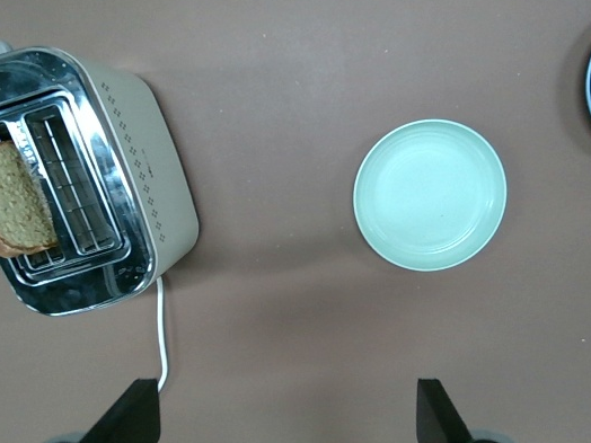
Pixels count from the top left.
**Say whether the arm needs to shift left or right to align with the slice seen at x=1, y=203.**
left

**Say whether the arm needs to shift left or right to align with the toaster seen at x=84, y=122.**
left

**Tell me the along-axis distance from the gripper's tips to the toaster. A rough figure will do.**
10 inches

